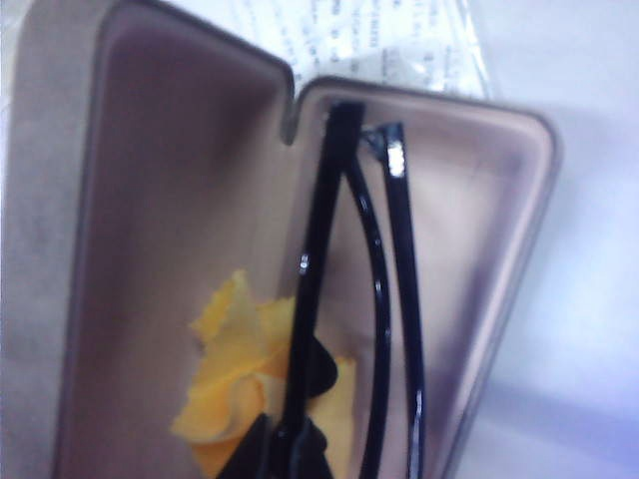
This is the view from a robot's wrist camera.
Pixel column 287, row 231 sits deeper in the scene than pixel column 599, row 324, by 3.0 centimeters.
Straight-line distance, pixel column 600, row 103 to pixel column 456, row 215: 3.9 centimeters.
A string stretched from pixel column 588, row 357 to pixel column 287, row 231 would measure 8.1 centimeters.
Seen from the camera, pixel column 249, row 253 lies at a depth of 13.5 centimeters.
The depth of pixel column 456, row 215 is 11.5 centimeters.
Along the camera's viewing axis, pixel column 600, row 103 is 9.8 centimeters out.
